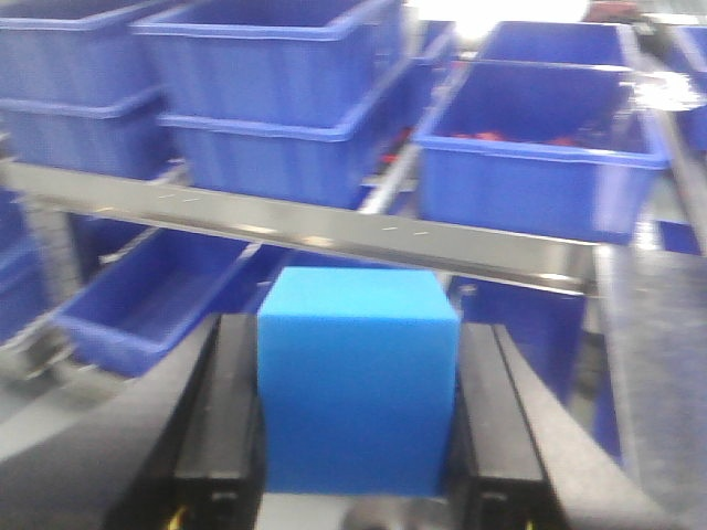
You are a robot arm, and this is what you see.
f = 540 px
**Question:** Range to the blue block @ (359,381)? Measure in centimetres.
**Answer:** 9.5 cm.

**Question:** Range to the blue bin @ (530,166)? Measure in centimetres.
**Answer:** 81.4 cm.

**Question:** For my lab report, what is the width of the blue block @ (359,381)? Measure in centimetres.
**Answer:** 3.4 cm.

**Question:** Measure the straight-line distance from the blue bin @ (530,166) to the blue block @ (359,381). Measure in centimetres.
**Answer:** 78.1 cm.

